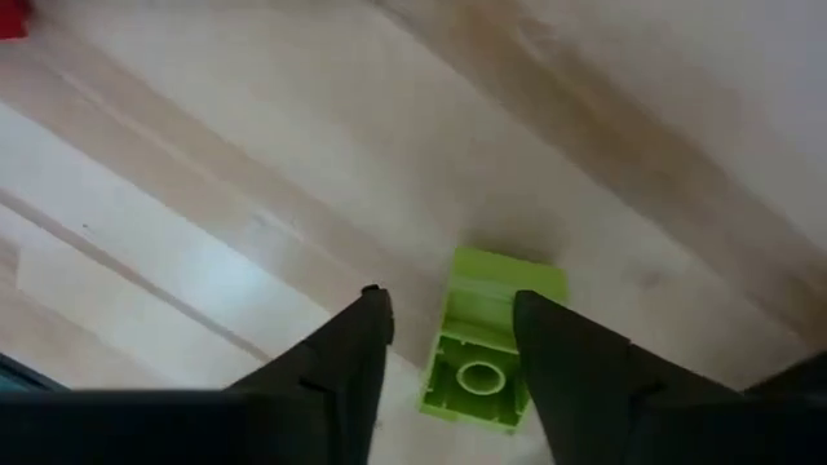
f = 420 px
The gap from the gripper tips to the green brick located at (489, 339) is around 1.4 cm.
